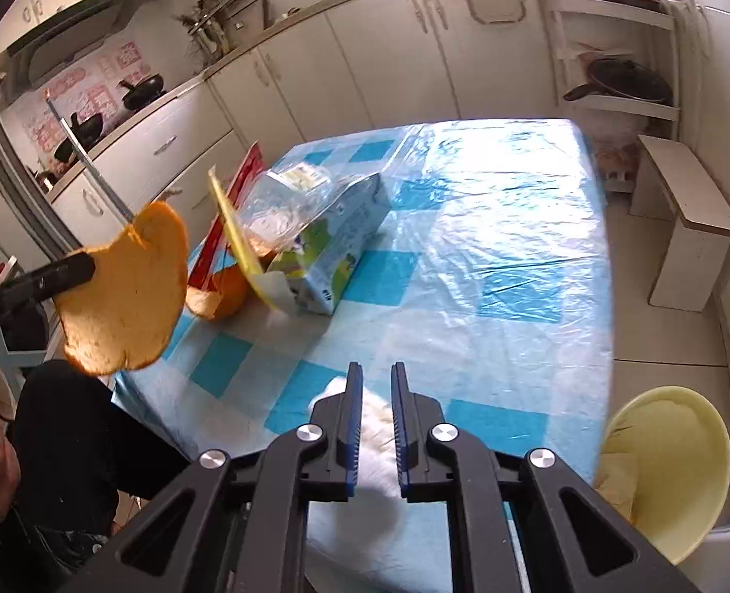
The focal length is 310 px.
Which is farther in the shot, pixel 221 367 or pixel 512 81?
pixel 512 81

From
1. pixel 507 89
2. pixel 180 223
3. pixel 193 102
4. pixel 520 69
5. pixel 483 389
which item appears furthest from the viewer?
pixel 193 102

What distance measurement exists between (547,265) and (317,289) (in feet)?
0.525

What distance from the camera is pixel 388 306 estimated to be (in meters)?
0.218

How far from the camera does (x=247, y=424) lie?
192 millimetres

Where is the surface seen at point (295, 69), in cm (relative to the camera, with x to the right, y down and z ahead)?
(-29.4, -92.5, 101.1)

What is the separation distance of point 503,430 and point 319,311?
6.01 inches

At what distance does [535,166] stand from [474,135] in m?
0.114

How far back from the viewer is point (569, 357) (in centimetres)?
14.2

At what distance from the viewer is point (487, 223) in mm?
236

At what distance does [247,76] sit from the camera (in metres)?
1.084

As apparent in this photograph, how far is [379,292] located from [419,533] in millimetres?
164

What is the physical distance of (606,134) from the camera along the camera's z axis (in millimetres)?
600

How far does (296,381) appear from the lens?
0.205m

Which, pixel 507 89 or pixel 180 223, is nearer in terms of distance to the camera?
pixel 180 223

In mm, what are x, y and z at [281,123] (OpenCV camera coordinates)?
(-394, -802, 1263)

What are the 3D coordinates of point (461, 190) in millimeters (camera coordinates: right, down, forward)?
(91, -102, 277)

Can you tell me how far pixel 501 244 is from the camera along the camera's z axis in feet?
0.707

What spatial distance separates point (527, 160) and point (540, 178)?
0.039 m

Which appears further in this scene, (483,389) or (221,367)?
(221,367)

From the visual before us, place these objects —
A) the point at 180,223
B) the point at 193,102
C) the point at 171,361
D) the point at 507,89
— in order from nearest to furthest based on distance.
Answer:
the point at 180,223 → the point at 171,361 → the point at 507,89 → the point at 193,102

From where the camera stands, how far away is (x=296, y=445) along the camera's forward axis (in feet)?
0.232

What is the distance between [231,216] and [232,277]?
83mm
